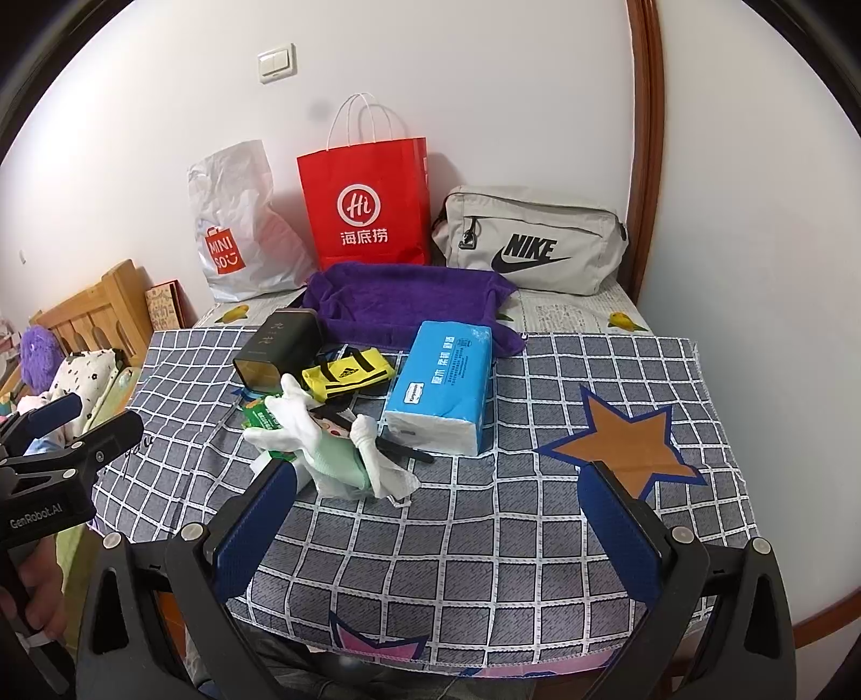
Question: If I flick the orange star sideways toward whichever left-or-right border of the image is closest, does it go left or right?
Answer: Right

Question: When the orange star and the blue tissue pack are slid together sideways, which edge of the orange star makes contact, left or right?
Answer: Left

